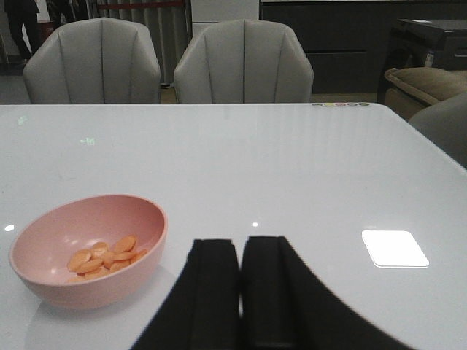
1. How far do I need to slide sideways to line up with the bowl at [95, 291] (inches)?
left by 4.1 inches
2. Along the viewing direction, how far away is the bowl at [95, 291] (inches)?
10.5 inches
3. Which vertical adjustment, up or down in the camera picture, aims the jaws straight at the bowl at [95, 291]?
down
